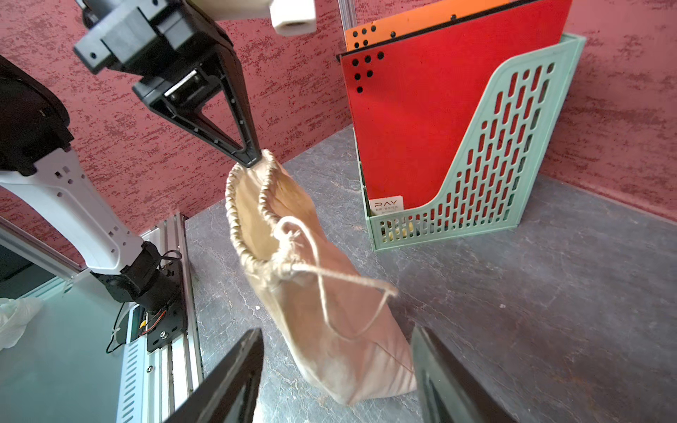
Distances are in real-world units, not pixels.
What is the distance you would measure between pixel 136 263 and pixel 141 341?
158mm

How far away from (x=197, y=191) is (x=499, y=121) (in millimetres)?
776

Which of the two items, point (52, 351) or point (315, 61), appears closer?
point (52, 351)

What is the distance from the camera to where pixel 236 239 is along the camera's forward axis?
153mm

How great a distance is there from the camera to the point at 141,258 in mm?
418

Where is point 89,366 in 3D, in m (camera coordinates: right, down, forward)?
(-0.463, 0.281, 0.448)

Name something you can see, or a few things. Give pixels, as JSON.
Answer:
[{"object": "bag", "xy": [322, 329]}]

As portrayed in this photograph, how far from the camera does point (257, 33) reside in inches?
25.16

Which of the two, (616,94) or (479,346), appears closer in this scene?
(479,346)

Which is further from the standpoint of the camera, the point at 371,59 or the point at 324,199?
the point at 324,199

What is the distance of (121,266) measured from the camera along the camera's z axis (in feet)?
1.25

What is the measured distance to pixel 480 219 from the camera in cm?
40.8

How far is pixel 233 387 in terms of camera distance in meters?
0.07

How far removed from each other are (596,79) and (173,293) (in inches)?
33.08

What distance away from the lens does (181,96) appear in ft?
0.56

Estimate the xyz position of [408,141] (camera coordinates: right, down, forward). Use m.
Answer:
(0.106, -0.087, 0.339)

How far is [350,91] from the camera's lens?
30.4 cm

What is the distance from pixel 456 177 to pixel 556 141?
0.920ft
